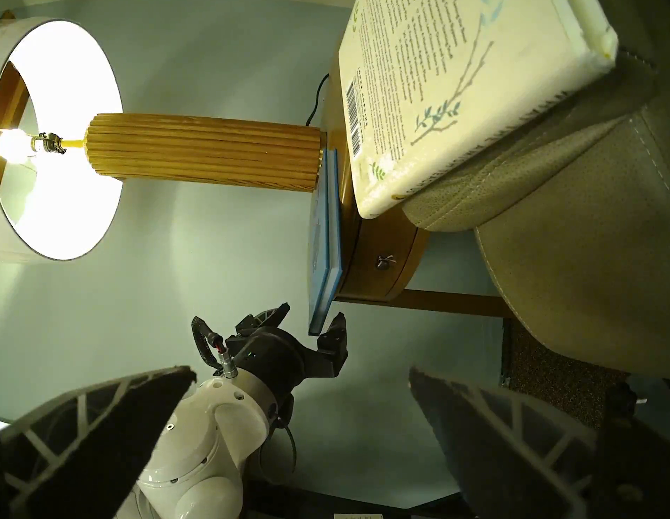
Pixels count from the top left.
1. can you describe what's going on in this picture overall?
it's a sideways view of a room with a lit lamp on a wooden side table, next to a tan padded seat with a cream-coloured book on it. a white robot arm with a black gripper is near the table, and dark gripper fingers show at the bottom of the frame.
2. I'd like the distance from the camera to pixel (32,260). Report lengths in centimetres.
51.3 centimeters
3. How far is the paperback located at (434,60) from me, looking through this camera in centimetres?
13.4 centimeters
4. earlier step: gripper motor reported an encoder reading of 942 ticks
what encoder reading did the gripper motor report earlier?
942 ticks
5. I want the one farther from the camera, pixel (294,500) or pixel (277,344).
pixel (294,500)
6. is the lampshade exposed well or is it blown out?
blown out, mostly pure white
